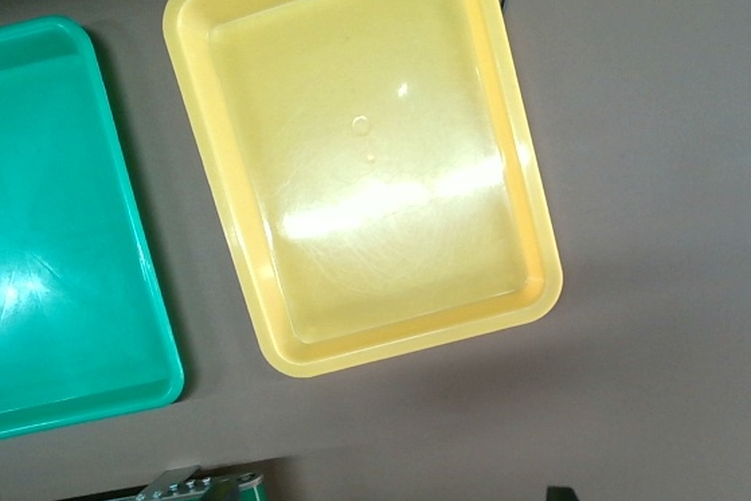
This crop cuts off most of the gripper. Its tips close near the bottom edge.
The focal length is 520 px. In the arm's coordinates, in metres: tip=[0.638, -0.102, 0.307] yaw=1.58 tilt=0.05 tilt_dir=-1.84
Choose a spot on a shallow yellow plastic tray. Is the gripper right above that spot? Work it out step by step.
Shallow yellow plastic tray: at (356, 113)
Going straight down, the gripper lands at: (432, 344)
Offset right in the picture: about -0.063 m
Offset up in the picture: about 0.198 m
Picture right, in the arm's axes = (cos(yaw), sin(yaw)) = (cos(1.58), sin(1.58)) = (-0.009, 1.000)
Picture up, in the arm's axes = (-sin(yaw), cos(yaw)) = (-1.000, -0.009)
Move = offset right * picture right + offset up * picture up = -0.063 * (-0.009, 1.000) + 0.198 * (-1.000, -0.009) = (-0.197, -0.065) m
Goal = tip + move = (0.638, -0.102) + (-0.197, -0.065) = (0.441, -0.167) m
Length of the move = sqrt((-0.197)^2 + (-0.065)^2) = 0.207 m
Lined up (within 0.02 m)? 0.207 >= 0.02, so no
